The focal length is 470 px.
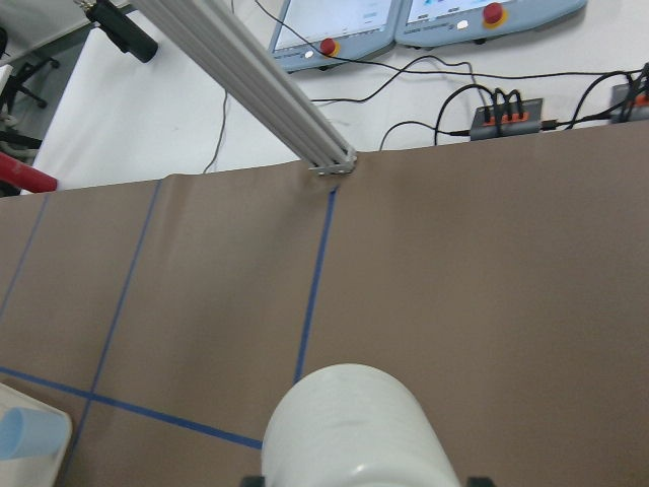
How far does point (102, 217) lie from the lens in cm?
94.9

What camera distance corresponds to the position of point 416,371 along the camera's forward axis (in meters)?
0.52

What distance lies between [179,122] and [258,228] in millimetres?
542

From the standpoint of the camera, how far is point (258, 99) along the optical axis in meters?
0.53

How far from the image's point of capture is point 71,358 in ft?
2.75

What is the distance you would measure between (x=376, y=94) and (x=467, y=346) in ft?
1.65

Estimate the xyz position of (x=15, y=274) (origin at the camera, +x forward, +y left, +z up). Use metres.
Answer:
(1.049, 0.695, -0.073)

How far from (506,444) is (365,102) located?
0.60 m

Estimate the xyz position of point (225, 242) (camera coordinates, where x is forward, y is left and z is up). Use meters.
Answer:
(0.741, 0.158, -0.002)

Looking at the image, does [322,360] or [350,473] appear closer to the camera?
[350,473]

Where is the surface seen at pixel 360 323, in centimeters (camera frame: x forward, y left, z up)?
(57.3, -4.2, -9.9)

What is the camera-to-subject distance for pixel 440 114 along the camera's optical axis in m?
0.71

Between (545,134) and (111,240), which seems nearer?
(545,134)

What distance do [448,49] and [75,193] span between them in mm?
831

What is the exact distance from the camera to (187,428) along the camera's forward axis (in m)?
0.65

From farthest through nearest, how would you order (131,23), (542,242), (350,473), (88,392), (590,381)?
(131,23) → (88,392) → (542,242) → (590,381) → (350,473)

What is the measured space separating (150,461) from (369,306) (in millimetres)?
390

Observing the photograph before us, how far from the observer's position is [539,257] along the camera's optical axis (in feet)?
1.62

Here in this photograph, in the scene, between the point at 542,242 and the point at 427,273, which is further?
the point at 427,273

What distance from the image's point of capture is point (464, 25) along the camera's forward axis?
2.447 ft

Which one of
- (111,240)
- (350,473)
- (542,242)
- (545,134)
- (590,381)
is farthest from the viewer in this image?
(111,240)

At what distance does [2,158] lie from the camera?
3.964 ft

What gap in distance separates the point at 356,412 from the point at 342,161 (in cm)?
51.1
